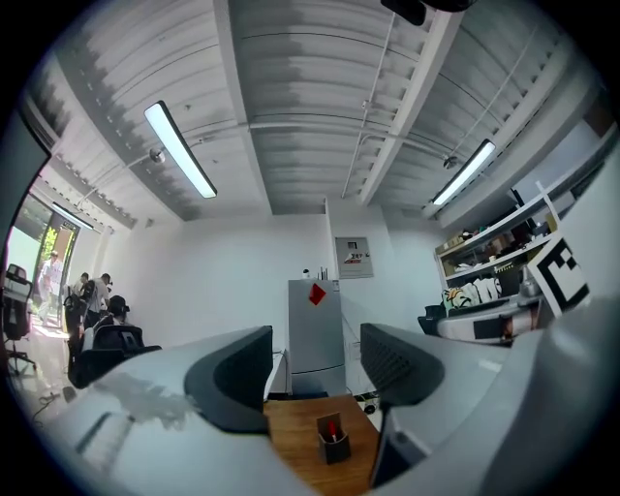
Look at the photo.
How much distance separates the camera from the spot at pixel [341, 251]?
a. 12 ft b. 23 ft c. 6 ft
c

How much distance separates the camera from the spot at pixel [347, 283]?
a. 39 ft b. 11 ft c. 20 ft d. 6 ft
d

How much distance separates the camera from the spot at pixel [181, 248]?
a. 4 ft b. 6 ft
b

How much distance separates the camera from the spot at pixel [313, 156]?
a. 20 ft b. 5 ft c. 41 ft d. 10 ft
b

